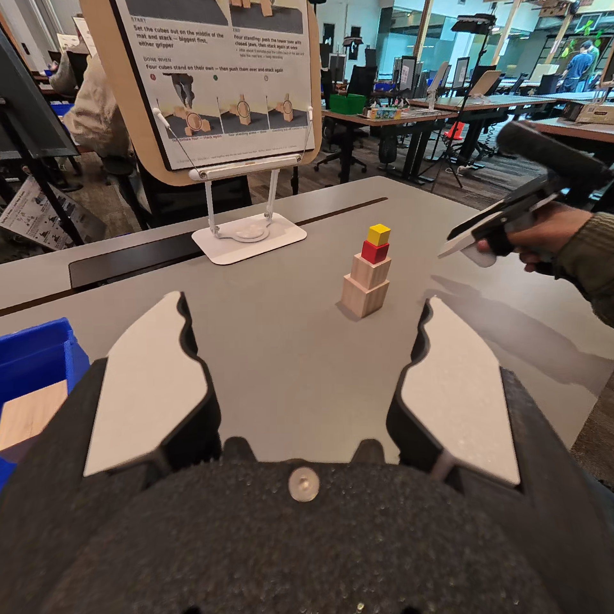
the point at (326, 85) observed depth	2.850 metres.
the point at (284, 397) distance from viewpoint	0.305 metres.
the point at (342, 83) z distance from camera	3.706 metres.
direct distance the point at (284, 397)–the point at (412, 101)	3.693 metres.
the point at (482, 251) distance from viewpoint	0.355 metres.
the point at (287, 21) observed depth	0.404 metres.
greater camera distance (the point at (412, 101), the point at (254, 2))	The point at (412, 101).
